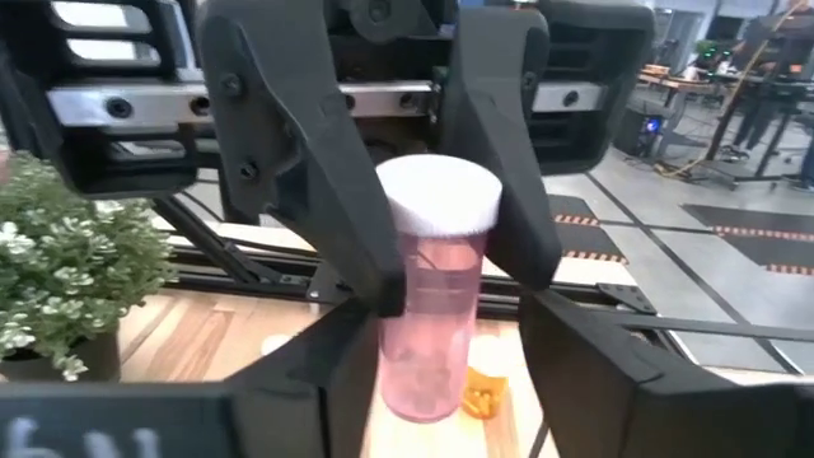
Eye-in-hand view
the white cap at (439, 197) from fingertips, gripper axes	Left: 0.5 centimetres, then up: 3.4 centimetres, then back: 2.1 centimetres.
